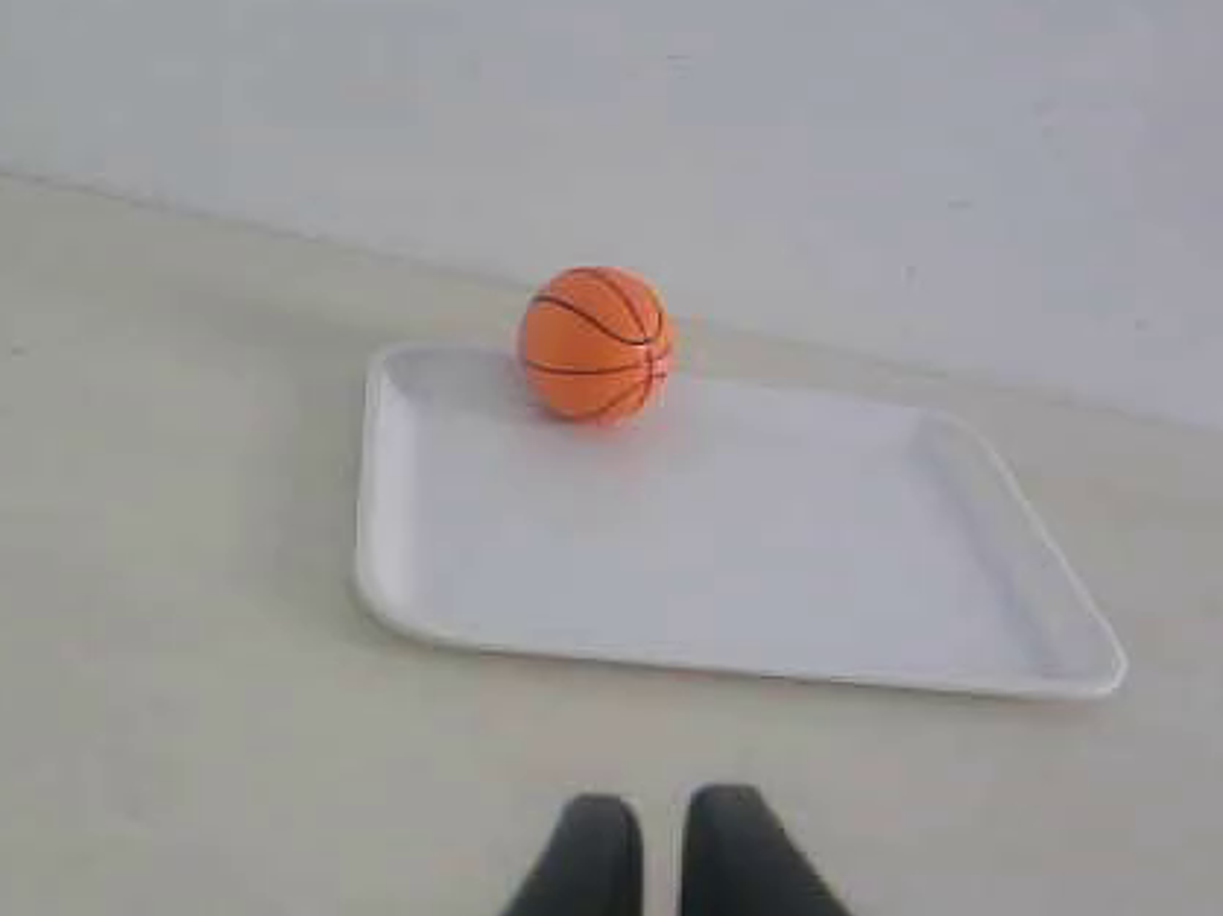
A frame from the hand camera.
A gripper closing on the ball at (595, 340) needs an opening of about 6.0 cm.
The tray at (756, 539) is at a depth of 52.2 cm.
